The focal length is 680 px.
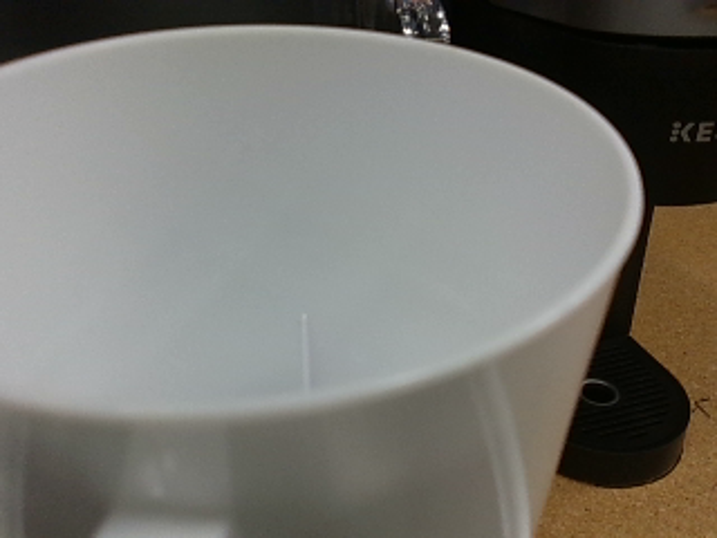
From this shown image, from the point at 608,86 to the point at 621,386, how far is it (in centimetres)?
23.5

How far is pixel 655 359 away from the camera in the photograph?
0.50 meters

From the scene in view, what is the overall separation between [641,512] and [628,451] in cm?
3.6

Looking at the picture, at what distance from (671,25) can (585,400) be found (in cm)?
25.7

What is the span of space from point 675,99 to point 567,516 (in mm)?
250

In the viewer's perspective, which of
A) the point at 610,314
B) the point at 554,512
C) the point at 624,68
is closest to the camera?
the point at 624,68

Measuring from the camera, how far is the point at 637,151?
1.097 feet

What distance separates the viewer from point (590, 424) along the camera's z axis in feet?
1.47

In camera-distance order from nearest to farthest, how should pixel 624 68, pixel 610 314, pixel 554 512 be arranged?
pixel 624 68 < pixel 554 512 < pixel 610 314

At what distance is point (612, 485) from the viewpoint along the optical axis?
0.44 m

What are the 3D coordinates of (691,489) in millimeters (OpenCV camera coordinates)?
(203, 140, 436)

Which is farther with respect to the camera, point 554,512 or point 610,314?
point 610,314

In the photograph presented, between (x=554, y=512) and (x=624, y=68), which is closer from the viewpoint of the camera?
(x=624, y=68)

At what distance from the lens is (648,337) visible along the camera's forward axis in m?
0.58

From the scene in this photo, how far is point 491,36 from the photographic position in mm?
410

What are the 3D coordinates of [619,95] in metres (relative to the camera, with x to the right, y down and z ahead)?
(0.118, -0.082, 0.327)

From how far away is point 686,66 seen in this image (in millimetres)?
310

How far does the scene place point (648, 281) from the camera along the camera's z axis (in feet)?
2.15

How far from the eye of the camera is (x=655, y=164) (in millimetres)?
335

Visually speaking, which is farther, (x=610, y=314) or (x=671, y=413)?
(x=610, y=314)

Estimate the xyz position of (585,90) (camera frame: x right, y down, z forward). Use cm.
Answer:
(10.5, -8.6, 33.6)

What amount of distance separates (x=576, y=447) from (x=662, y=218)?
0.42 m

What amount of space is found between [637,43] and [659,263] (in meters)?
0.42
